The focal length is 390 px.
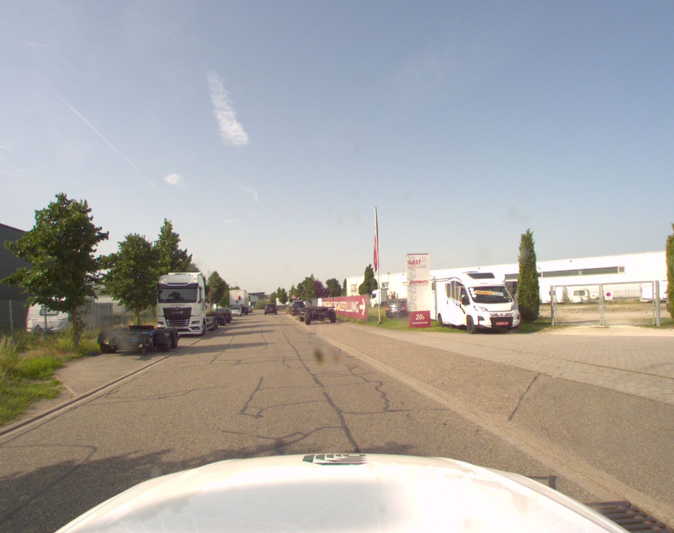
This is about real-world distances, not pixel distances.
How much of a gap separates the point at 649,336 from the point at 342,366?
1068 cm

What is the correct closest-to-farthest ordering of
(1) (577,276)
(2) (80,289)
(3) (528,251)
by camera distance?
(2) (80,289), (3) (528,251), (1) (577,276)

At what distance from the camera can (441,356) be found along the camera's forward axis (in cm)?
1035

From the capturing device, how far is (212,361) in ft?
38.6

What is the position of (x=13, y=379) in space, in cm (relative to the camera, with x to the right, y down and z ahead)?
(-769, 266, 877)

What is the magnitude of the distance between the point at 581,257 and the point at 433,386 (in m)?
78.9

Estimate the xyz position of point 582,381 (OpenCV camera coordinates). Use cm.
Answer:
(421, 197, 654)

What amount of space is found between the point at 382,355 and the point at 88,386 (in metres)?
7.59

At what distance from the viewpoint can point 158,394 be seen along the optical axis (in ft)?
23.2

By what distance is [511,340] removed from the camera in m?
13.3

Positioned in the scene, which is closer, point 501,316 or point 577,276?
point 501,316

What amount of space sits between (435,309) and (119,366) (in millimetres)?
15925

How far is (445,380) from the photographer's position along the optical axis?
7.41 m

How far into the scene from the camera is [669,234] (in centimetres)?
1754

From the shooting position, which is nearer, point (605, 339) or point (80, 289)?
point (605, 339)

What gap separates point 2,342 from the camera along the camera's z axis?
8.99m

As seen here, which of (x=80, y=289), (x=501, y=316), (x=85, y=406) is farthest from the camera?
(x=501, y=316)

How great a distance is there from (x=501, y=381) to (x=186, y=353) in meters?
11.5

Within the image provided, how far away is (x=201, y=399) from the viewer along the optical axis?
6.58 m

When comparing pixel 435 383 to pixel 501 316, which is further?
pixel 501 316

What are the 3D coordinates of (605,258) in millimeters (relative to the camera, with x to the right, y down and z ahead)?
(48083, -1120, 70838)

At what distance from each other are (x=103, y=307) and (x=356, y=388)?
78.4ft

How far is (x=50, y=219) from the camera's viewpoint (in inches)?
541
